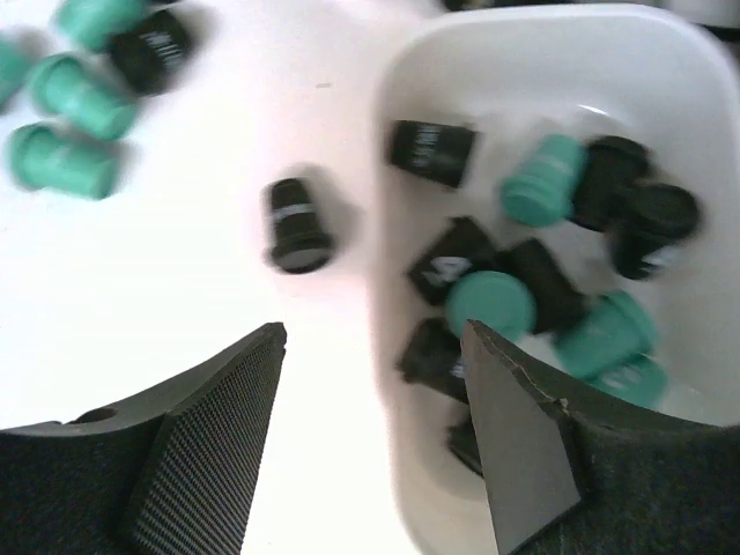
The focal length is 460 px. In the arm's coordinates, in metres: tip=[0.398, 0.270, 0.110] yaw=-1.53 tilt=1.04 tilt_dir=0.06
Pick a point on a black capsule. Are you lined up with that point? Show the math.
Black capsule: at (304, 248)
Where the gripper would land, going straight down: (369, 342)
Offset right in the picture: about -0.029 m
Offset up in the picture: about 0.044 m
Picture right, in the arm's axes = (cos(yaw), sin(yaw)) = (cos(-1.53), sin(-1.53)) = (0.041, -0.999)
Picture up, in the arm's axes = (-sin(yaw), cos(yaw)) = (0.999, 0.041)
Move = offset right * picture right + offset up * picture up = -0.029 * (0.041, -0.999) + 0.044 * (0.999, 0.041) = (0.043, 0.031) m
New position = tip + move = (0.398, 0.270) + (0.043, 0.031) = (0.441, 0.301) m
Distance to move = sqrt(0.043^2 + 0.031^2) = 0.053 m
Lined up (within 0.02 m)? 0.053 >= 0.02, so no
